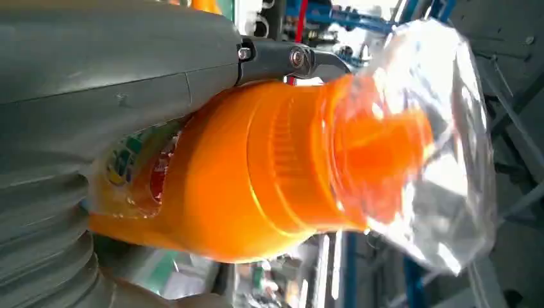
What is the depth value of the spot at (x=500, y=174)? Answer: 260.8 centimetres.
